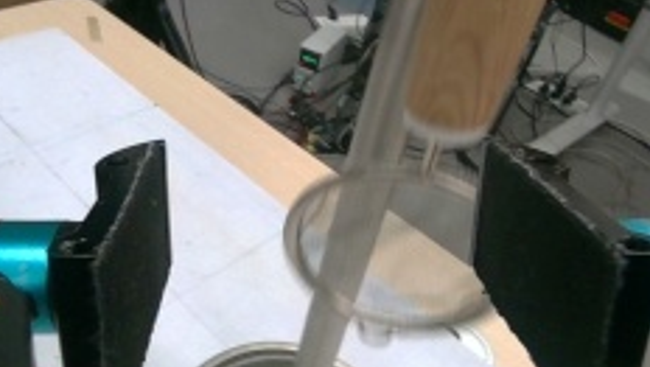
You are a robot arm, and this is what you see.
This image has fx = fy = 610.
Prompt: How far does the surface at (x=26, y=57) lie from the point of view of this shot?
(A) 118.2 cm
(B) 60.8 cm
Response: (B) 60.8 cm

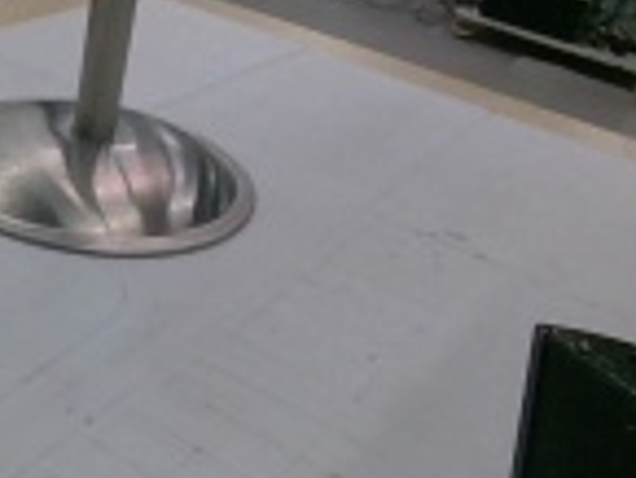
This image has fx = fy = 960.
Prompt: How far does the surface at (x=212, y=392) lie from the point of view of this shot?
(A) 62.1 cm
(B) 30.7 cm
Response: (B) 30.7 cm

